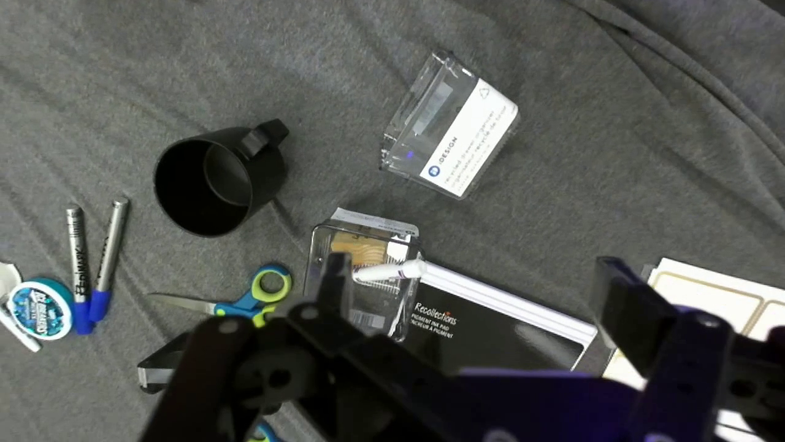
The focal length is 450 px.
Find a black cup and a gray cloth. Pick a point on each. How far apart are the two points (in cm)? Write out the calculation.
Black cup: at (219, 169), depth ≈ 45.0 cm
Gray cloth: at (636, 174), depth ≈ 41.9 cm
Offset across the image ≈ 40.0 cm
Depth offset = 45.0 - 41.9 = 3.1 cm
Straight-line distance = sqrt(offset across the image^2 + depth offset^2) = sqrt(40.0^2 + 3.1^2) = 40.1 cm
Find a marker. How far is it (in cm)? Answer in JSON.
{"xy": [102, 292], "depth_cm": 53.8}
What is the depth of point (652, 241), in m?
0.441
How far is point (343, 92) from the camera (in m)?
0.440
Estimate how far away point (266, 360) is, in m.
0.109
